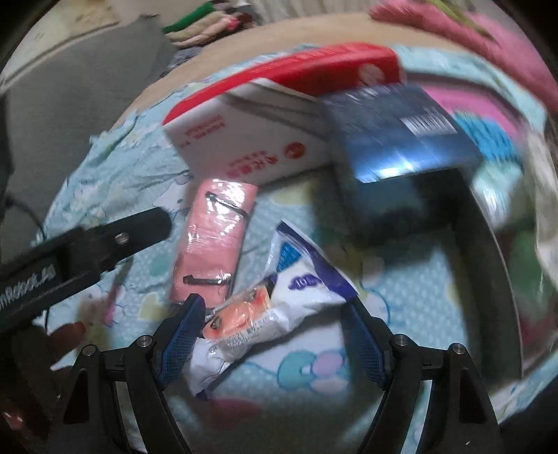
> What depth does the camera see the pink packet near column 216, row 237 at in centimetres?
Approximately 13.7 cm
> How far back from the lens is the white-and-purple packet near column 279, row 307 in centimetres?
Approximately 9.8 cm
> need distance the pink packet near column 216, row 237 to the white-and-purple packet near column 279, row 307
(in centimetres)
Approximately 6.5 cm
